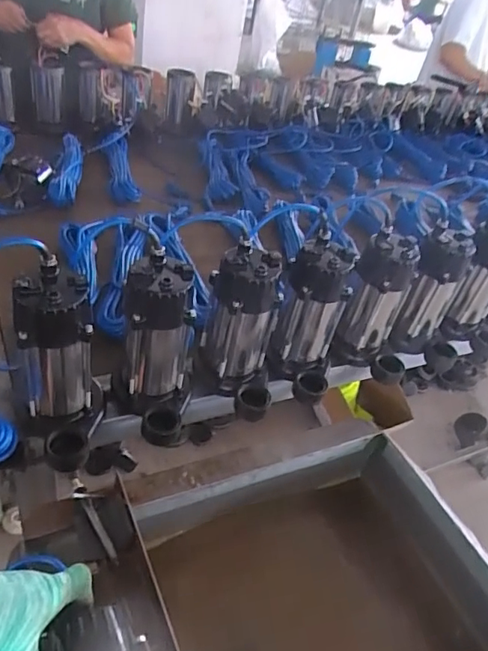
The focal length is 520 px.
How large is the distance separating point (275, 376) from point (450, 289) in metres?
0.35

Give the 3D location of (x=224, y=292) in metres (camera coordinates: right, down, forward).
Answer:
(-0.027, -0.046, 0.735)

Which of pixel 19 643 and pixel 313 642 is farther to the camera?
pixel 313 642

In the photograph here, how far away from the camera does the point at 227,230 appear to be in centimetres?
119.6

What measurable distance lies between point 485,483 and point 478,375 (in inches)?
19.67

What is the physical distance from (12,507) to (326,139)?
143.6cm

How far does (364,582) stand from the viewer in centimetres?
77.6

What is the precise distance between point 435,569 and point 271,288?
481 millimetres

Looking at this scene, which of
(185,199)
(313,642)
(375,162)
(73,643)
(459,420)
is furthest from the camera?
(459,420)

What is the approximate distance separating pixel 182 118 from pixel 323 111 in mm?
466

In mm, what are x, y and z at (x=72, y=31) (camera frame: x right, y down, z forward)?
(-465, -795, 1408)

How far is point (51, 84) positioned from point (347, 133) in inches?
36.84

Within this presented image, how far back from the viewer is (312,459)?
31.05 inches

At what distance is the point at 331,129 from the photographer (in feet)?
5.69

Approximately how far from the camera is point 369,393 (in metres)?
1.77

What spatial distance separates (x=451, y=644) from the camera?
72.1 cm

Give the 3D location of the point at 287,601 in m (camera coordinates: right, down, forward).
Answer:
(0.064, 0.410, 0.773)

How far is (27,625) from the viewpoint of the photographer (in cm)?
42.0

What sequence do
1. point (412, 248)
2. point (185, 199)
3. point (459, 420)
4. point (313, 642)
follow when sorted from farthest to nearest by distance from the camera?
point (459, 420)
point (185, 199)
point (412, 248)
point (313, 642)

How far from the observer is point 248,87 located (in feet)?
5.45

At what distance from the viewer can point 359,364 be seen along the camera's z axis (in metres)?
0.95

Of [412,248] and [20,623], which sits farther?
[412,248]

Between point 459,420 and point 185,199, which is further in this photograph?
point 459,420
